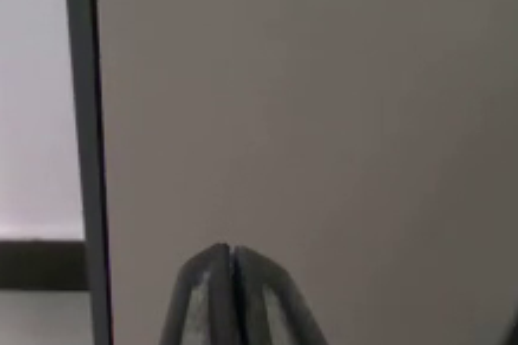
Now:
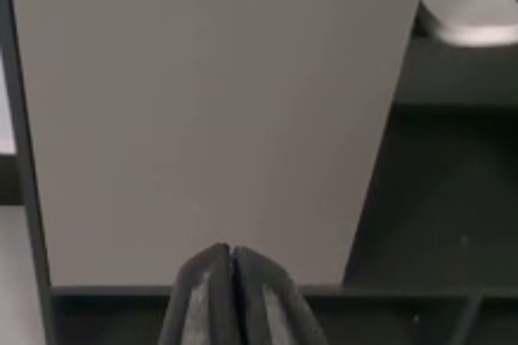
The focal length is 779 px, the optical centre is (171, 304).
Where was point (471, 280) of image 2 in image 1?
out of view
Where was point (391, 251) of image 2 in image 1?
out of view
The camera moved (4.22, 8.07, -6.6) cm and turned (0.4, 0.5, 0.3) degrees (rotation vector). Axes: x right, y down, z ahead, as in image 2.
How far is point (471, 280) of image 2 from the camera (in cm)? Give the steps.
Match in image 1: out of view, so can't triangulate
Estimated depth ≈ 49.0 cm
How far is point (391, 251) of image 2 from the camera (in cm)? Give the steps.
Match in image 1: out of view, so can't triangulate
Estimated depth ≈ 50.1 cm
